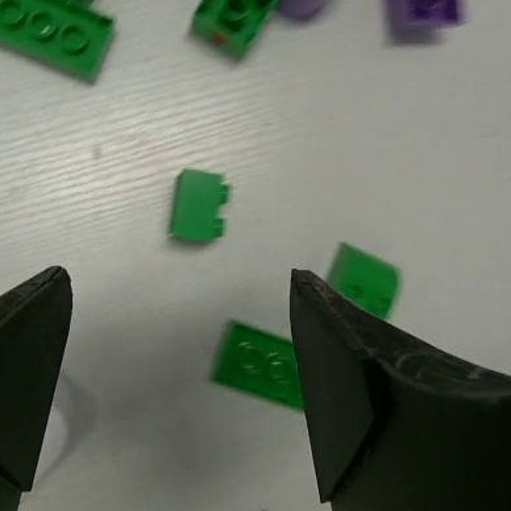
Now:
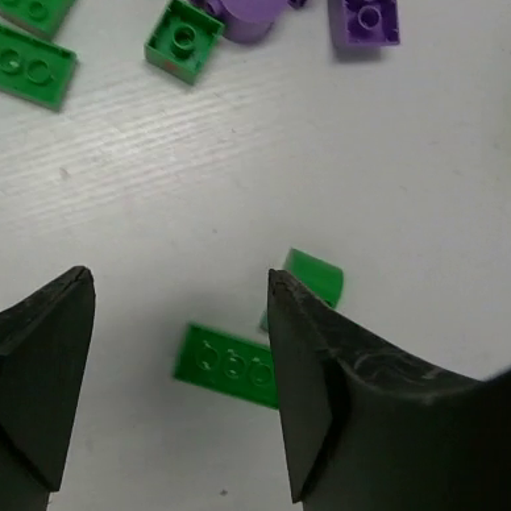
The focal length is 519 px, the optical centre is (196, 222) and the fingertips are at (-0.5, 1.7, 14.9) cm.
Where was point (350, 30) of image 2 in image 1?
[409, 9]
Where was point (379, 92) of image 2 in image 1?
[437, 76]
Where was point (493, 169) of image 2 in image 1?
out of view
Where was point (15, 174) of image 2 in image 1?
[42, 151]
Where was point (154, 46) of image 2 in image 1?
[203, 17]
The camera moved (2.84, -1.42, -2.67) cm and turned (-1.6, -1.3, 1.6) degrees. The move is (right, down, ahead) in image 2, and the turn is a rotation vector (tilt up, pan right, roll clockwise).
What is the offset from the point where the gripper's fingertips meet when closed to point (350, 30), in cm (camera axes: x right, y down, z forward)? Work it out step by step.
In image 1: (409, 9)
Lens distortion: small
Corrected for the turn = (409, 9) rotated by (1.6, 1.3, -1.6) degrees = (419, -16)
Parallax in x = 419 − 350 = 69 px
Pixels from centre = 419 − 196 = 223 px
Depth = (focal length × move right − pixels from centre × move ahead) / parallax = (519 × 2.84 − 223 × (-2.67)) / 69 = (1473.96 − (-595.41)) / 69 = 2069.37 / 69 = 30.0 cm
Right of the camera = (x − centre x) × depth / focal length = (350 − 196) × 30.0 / 519 = 8.9 cm
Down from the camera = (y − centre y) × depth / focal length = (30 − 222) × 30.0 / 519 = -11.1 cm
Offset = (right, down, depth) − fingertips = (8.9, -11.1, 30.0) − (-0.5, 1.7, 14.9) = (9.4, -12.8, 15.1) cm
Between the fingers? no
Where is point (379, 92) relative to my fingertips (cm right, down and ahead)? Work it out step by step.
In image 1: (437, 76)
Lens distortion: small
Corrected for the turn = (437, 76) rotated by (1.6, 1.3, -1.6) degrees = (449, 52)
Parallax in x = 449 − 379 = 70 px
Pixels from centre = 449 − 196 = 253 px
Depth = (focal length × move right − pixels from centre × move ahead) / parallax = (519 × 2.84 − 253 × (-2.67)) / 70 = (1473.96 − (-675.51)) / 70 = 2149.47 / 70 = 30.7 cm
Right of the camera = (x − centre x) × depth / focal length = (379 − 196) × 30.7 / 519 = 10.8 cm
Down from the camera = (y − centre y) × depth / focal length = (92 − 222) × 30.7 / 519 = -7.7 cm
Offset = (right, down, depth) − fingertips = (10.8, -7.7, 30.7) − (-0.5, 1.7, 14.9) = (11.3, -9.4, 15.8) cm
Between the fingers? no
